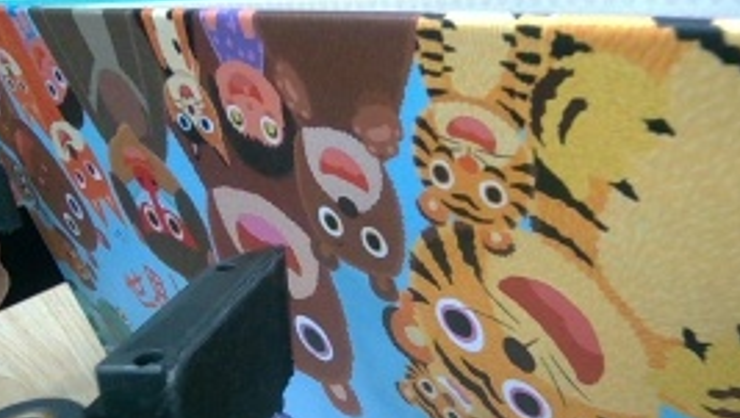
Please determine how far apart point (153, 59) and point (708, 278) are. Report lengths in cm. Answer in JSON.
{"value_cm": 10.6}

Tell me which of point (394, 200) and point (708, 278) sits nearer to the lens. Answer in JSON.
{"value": "point (708, 278)"}

If you stretched a string from point (386, 297) straight to point (51, 236), how long would it be, in cm? Answer in JSON.
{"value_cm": 20.0}

Camera-to-point (34, 106) range, in cm? Answer in JSON.
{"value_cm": 19.1}

Is the separation between point (153, 59) and the camera under 6 centimetres? Answer in JSON.
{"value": false}

